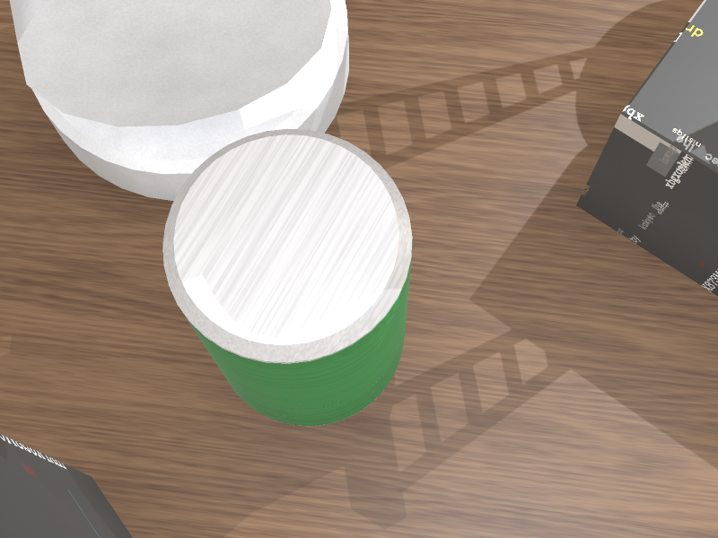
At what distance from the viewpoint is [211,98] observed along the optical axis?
0.35 meters

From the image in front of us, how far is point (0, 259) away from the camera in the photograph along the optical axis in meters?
0.41

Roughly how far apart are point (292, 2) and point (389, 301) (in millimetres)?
104

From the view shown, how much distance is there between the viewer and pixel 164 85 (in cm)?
34.0

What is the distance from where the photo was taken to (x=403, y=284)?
0.29 m

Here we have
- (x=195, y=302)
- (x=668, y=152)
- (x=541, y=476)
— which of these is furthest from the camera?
(x=541, y=476)

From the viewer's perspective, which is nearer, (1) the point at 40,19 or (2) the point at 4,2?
(1) the point at 40,19

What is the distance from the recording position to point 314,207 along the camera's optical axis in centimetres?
29.1

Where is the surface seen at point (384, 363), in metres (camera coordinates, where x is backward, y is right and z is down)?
(-0.338, 0.009, 0.033)

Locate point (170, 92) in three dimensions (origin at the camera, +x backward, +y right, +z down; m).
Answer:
(-0.345, -0.066, -0.062)

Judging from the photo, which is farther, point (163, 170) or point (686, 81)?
point (163, 170)

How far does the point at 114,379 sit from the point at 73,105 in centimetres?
11.2

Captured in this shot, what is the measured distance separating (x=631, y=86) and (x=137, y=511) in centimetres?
26.9

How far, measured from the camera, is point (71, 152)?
1.379 feet

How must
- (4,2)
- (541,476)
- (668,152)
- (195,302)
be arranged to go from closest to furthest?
(195,302) → (668,152) → (541,476) → (4,2)

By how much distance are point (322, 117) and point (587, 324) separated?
0.445 ft

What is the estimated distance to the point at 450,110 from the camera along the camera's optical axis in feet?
1.39

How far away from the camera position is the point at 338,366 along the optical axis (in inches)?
11.68

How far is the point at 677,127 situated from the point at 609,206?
6.5cm

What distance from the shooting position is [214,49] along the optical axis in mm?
328

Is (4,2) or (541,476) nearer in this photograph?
(541,476)

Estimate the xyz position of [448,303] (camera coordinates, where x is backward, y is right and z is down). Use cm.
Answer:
(-39.5, 3.6, 1.4)

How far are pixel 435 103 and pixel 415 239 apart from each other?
0.06 m
